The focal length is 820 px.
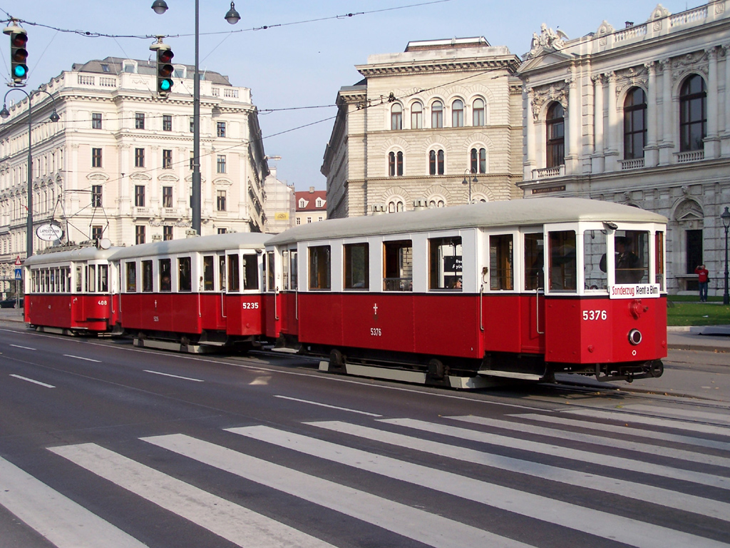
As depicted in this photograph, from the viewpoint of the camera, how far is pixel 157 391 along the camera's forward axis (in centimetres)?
1398

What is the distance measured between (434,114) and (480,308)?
191 feet

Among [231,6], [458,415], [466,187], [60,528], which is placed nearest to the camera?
[60,528]

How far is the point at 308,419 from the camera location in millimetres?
10859

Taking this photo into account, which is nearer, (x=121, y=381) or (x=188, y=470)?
(x=188, y=470)

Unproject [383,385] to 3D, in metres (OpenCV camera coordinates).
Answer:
(0.34, 2.04, 14.99)

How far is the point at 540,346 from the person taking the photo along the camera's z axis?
1255cm

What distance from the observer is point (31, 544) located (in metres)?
5.73

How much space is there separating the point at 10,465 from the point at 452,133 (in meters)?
63.6

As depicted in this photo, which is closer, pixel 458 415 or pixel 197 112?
pixel 458 415

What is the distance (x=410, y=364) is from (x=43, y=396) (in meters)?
6.32

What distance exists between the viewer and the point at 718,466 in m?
7.99

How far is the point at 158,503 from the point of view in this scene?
6.76m

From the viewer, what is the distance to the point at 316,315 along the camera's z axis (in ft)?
56.2

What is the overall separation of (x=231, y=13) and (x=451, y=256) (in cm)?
1334

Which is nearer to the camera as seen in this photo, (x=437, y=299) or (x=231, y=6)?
(x=437, y=299)

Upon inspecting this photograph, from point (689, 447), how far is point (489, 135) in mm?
62053

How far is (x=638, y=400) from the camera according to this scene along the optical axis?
41.9 feet

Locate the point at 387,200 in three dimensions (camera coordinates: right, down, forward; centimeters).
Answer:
(195, -633, 7119)

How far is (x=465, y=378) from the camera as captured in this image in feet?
45.3

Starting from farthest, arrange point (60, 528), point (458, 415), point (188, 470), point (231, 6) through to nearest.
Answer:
point (231, 6)
point (458, 415)
point (188, 470)
point (60, 528)

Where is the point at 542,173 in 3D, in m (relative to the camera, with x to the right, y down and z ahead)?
(11.85, -6.70, 54.94)

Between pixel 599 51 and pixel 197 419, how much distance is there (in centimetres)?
4658
